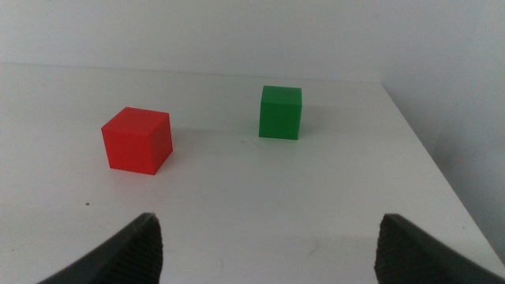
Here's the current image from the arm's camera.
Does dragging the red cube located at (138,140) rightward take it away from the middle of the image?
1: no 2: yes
1
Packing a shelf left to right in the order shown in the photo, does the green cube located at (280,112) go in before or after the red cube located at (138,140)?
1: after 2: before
1
